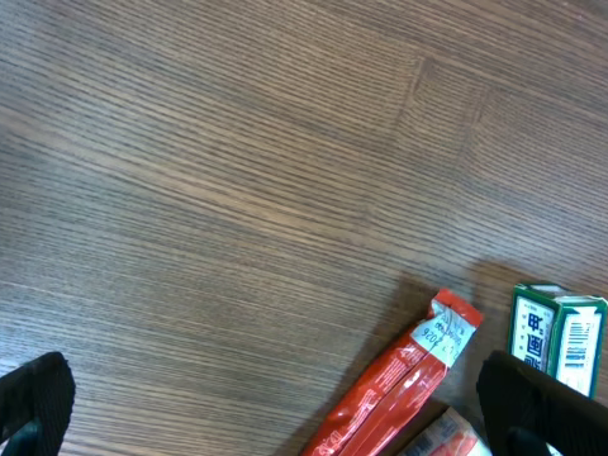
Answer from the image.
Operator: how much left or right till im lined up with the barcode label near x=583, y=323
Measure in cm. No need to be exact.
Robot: 14 cm right
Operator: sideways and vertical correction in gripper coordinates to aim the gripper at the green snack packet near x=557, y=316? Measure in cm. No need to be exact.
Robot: 13 cm right, then 5 cm down
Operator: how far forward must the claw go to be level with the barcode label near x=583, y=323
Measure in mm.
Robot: 78 mm
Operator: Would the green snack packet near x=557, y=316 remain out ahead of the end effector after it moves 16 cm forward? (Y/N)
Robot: N
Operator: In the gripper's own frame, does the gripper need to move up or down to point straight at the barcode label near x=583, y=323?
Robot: down
